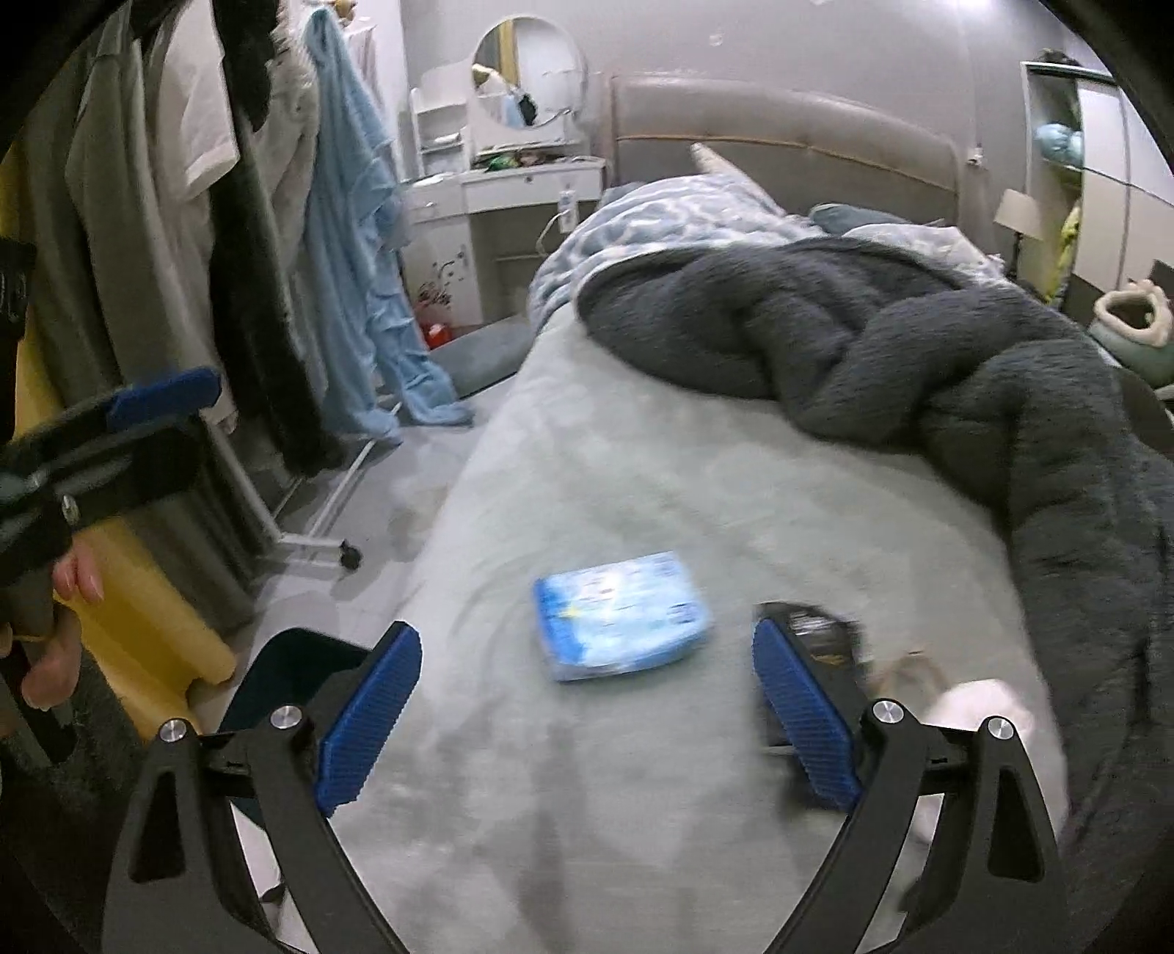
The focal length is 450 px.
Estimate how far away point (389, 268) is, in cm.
106.1
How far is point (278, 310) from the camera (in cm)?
48.3
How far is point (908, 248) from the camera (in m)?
1.001
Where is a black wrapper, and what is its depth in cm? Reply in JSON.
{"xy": [819, 630], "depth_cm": 18.7}
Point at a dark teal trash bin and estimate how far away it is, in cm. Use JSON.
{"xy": [294, 672], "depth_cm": 41.1}
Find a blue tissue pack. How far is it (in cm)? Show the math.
Location: (622, 615)
Edges: (540, 634), (702, 601)
Apparent span = sqrt((702 - 540)^2 + (634 - 601)^2) = 165 px
Real span ≈ 7.7 cm
Depth = focal length * real span / apparent span = 450 * 7.7 / 165 = 21.0 cm
